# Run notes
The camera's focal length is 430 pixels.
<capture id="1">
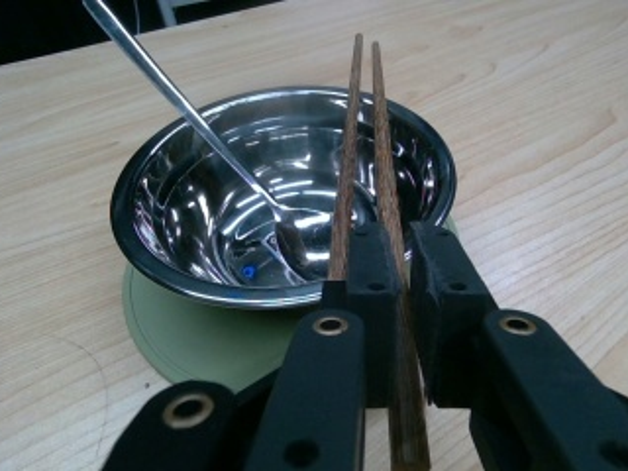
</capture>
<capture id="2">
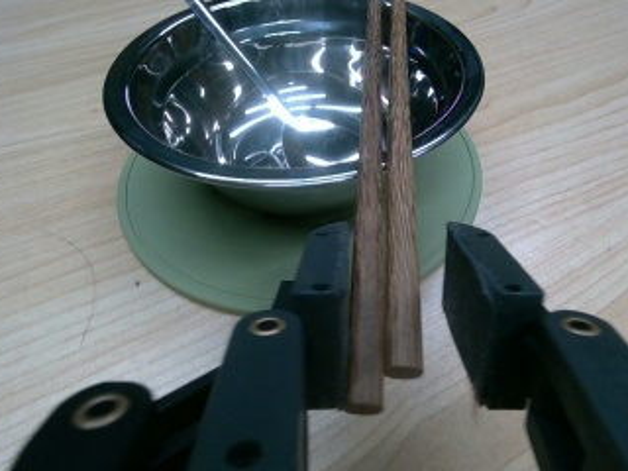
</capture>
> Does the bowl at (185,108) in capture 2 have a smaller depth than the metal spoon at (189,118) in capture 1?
yep
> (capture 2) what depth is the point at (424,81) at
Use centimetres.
~17.5 centimeters
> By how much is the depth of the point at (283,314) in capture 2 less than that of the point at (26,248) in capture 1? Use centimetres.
16.1 centimeters
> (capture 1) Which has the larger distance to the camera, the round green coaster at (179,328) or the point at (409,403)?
the round green coaster at (179,328)
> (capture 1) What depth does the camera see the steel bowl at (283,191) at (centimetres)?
~21.7 centimeters
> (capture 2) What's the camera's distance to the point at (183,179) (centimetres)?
~19.2 centimeters
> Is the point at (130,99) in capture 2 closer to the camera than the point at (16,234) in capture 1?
yep
